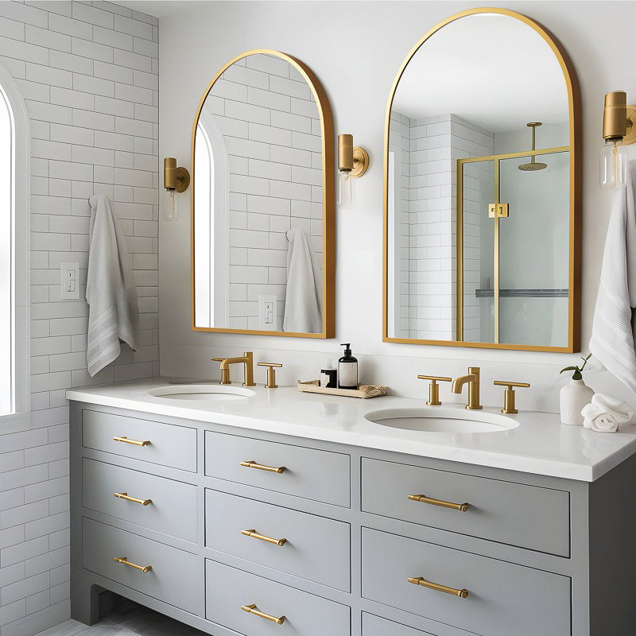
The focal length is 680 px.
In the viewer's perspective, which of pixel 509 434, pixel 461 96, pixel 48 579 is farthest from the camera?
pixel 48 579

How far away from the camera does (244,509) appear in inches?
86.0

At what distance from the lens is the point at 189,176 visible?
3.10 meters

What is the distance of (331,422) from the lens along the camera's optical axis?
2045mm

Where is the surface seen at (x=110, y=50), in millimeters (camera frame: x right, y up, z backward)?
(-920, 1188, -3004)

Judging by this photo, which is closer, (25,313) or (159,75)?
(25,313)

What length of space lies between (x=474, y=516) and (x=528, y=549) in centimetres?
15

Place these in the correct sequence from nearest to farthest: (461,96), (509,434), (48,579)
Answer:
(509,434) → (461,96) → (48,579)

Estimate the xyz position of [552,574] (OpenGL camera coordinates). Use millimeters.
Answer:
(550, -603, -1590)

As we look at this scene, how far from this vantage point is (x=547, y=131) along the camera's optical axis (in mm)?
2150

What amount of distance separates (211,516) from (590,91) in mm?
1834

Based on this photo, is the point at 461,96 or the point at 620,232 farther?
the point at 461,96

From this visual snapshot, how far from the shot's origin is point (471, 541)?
5.61 feet

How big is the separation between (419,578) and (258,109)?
6.39 feet

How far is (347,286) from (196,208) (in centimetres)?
87

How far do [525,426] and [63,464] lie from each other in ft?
6.20

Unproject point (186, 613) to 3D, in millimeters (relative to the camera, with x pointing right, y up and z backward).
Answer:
(-463, -1039, -2379)

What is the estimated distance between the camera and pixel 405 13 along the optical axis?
2449 millimetres

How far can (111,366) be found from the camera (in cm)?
303

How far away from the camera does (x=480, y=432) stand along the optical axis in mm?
2090

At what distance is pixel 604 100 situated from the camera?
203 cm

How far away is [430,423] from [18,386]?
1.61m

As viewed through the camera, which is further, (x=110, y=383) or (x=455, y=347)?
(x=110, y=383)
